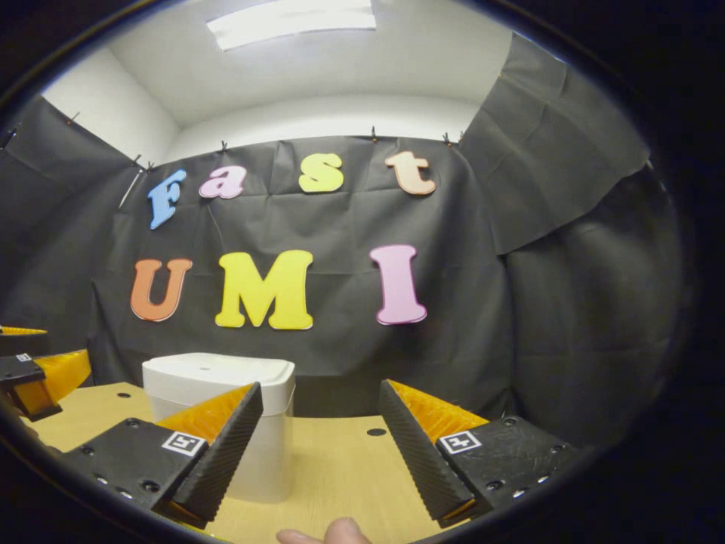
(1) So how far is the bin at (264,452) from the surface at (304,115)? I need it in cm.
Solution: 246.3 cm
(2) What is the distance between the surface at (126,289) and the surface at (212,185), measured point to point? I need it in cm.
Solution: 70.7 cm
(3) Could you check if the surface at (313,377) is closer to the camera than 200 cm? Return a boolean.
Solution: true
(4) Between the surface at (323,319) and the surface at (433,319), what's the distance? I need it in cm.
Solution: 36.7 cm
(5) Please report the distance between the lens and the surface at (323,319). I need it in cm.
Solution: 76.7 cm
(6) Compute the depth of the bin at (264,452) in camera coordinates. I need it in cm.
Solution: 19.7 cm
